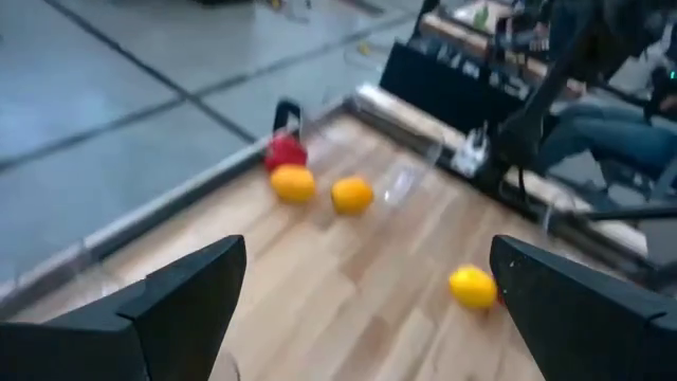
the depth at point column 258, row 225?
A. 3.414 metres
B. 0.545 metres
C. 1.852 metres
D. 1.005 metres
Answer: B. 0.545 metres
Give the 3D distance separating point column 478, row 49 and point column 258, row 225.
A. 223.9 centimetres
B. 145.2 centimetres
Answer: B. 145.2 centimetres
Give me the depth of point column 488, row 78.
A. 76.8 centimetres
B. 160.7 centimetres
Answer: B. 160.7 centimetres
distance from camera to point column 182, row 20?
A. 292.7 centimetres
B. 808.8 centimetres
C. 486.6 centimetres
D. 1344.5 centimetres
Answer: A. 292.7 centimetres
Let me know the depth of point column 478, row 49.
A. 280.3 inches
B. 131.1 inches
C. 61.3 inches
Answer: C. 61.3 inches
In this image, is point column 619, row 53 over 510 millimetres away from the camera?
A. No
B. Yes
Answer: A. No
